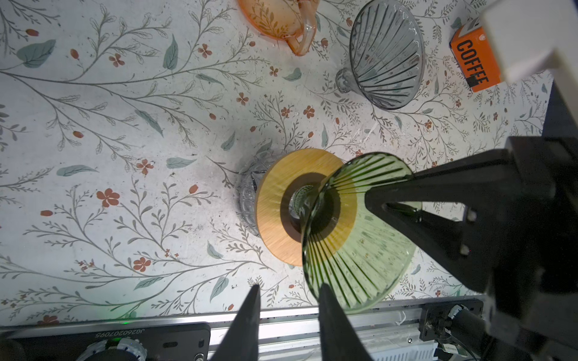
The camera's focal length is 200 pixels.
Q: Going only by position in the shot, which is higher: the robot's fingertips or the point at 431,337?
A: the robot's fingertips
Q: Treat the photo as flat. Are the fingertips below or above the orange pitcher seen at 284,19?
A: below
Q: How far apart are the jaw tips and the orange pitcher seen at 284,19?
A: 29.8 cm
